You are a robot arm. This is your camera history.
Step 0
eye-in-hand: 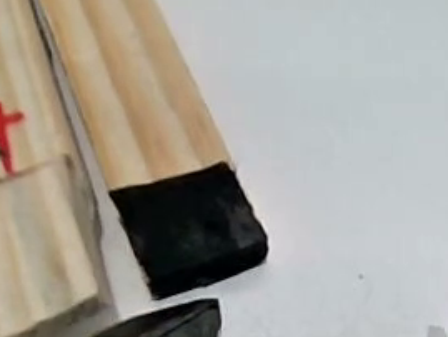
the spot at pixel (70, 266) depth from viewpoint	11.2 centimeters
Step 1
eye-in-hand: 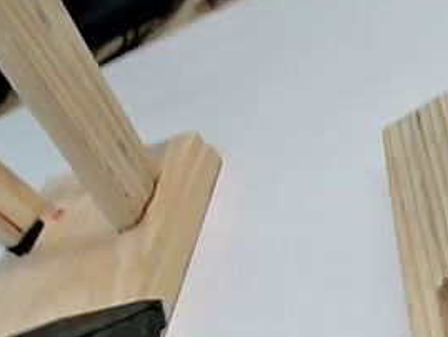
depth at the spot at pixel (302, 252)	23.2 centimeters
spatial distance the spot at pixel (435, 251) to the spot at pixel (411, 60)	15.2 centimeters
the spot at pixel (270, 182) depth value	28.3 centimeters
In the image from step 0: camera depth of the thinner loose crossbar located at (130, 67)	15.0 centimeters
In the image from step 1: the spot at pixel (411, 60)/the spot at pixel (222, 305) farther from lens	the spot at pixel (411, 60)
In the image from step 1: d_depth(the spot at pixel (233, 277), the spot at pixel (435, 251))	8.3 centimeters
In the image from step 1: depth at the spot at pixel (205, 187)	30.3 centimeters
